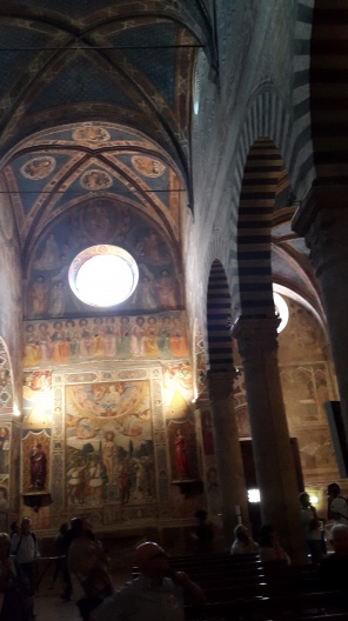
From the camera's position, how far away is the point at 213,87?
1095cm

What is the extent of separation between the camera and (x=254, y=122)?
24.4ft

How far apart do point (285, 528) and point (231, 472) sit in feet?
12.7

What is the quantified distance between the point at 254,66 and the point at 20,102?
27.2 ft

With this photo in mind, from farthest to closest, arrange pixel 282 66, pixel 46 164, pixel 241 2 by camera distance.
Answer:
pixel 46 164, pixel 241 2, pixel 282 66

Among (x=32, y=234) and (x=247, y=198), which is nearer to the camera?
(x=247, y=198)

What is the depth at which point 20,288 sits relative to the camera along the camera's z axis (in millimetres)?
18989

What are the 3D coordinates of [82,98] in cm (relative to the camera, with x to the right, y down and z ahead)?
(-232, -541, 1506)

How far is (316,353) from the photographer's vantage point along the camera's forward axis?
61.9ft

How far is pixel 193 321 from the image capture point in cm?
1730

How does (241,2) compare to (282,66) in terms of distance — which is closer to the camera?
(282,66)

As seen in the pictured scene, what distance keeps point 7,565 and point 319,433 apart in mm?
14412

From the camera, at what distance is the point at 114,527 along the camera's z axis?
653 inches

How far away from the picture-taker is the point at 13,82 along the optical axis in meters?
13.8

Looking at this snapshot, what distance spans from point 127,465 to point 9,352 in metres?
4.76

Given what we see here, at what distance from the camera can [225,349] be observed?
1248cm

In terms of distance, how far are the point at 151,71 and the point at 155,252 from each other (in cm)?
691

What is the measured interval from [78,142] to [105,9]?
5108 mm

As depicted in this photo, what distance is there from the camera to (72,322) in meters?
19.0

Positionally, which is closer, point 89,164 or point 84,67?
point 84,67

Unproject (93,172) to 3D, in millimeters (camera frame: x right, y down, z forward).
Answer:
(-2582, -4427, 18940)

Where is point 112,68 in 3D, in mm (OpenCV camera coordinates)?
(-1483, -5803, 14202)

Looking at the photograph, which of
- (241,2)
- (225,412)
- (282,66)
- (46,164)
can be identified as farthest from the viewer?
(46,164)
